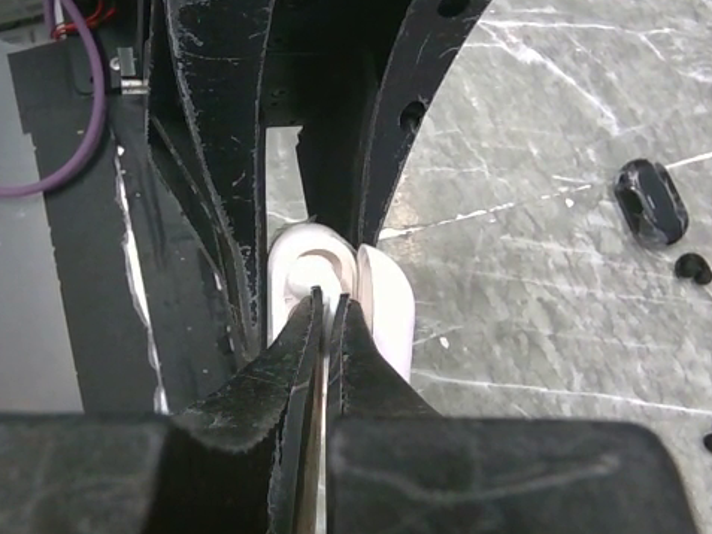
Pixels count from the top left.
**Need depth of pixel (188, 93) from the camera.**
128 millimetres

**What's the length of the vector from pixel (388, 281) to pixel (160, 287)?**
296 millimetres

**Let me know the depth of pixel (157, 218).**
419 millimetres

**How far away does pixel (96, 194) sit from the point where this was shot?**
417 millimetres

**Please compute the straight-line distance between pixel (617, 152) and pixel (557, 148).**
47 millimetres

